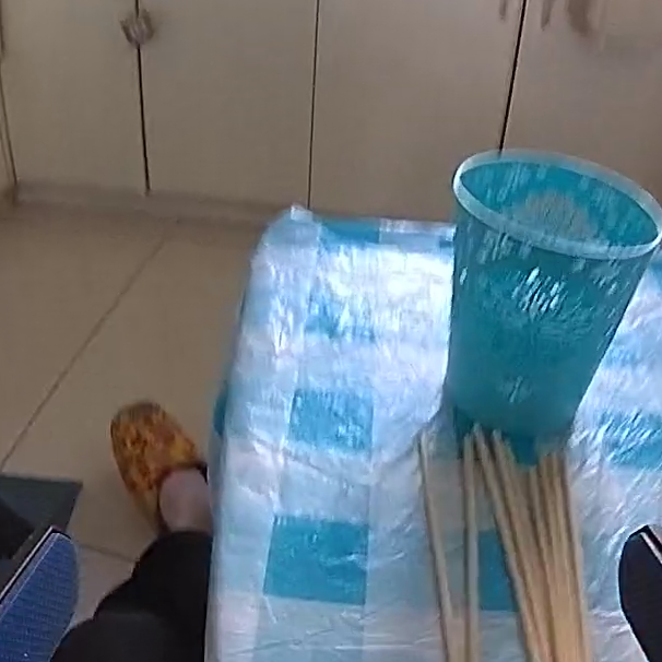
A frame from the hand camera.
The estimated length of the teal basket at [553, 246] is 197 mm.
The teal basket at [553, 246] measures 110 mm across.
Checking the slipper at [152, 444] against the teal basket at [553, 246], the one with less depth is the teal basket.
